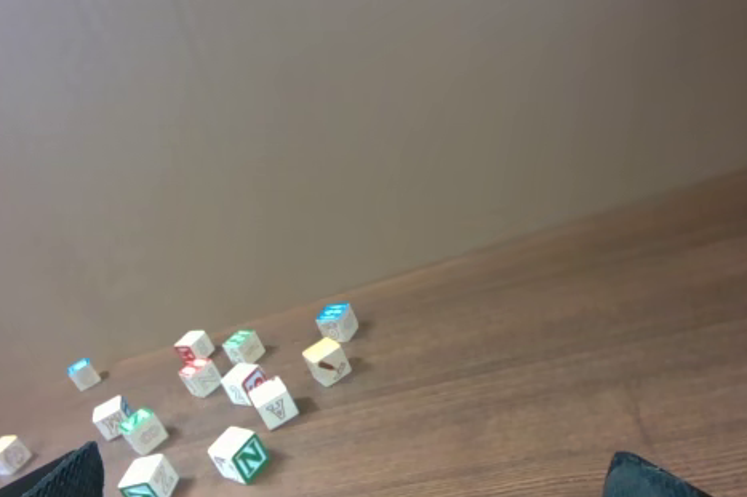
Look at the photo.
> Suppose the wrist-camera picture is spun 180 degrees. Of the pinched cube at pixel 323,357 or the numbered cube at pixel 239,454, which ends up closer to the image's bottom?
The pinched cube
> After spinning the image a half circle, would the numbered cube at pixel 239,454 lie left or right of centre?
Right
